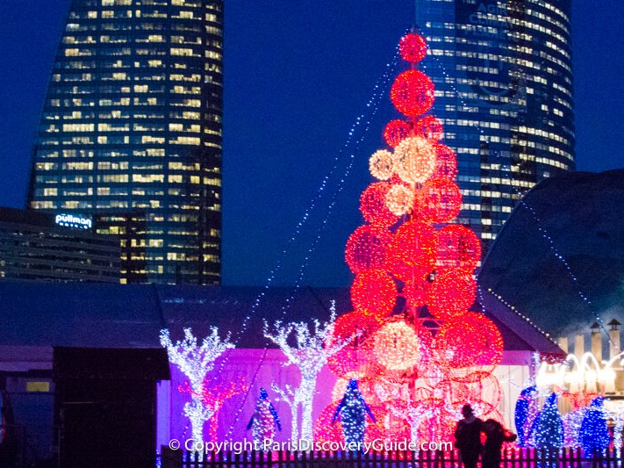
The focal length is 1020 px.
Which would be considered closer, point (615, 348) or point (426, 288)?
point (426, 288)

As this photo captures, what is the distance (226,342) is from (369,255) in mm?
5874

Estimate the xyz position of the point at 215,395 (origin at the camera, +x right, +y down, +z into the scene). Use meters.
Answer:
(-2.13, 3.56, 22.56)

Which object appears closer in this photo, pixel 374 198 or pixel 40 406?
pixel 374 198

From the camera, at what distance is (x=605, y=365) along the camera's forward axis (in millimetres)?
30039

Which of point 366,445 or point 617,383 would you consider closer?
point 366,445

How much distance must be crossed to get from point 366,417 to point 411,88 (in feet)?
20.3

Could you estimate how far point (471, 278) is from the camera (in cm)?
1886

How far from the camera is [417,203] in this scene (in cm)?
1886

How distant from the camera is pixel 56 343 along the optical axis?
22854 mm

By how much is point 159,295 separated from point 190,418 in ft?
14.9

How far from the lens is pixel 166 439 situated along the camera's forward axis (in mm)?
22357

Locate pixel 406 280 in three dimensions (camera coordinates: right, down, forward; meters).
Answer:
(1.79, 0.88, 19.28)

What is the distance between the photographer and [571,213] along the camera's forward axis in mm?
51011

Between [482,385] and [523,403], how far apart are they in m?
2.86

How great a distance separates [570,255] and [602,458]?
34649 mm

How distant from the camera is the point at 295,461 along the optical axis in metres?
14.5

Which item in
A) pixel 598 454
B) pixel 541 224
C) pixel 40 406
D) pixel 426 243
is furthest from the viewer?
pixel 541 224

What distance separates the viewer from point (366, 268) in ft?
62.4

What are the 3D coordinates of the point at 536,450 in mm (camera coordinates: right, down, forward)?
(3307, 3191, 15058)

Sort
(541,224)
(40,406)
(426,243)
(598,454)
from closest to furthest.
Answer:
(598,454)
(426,243)
(40,406)
(541,224)

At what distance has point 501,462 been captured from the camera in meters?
14.9

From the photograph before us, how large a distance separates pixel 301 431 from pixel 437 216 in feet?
21.4
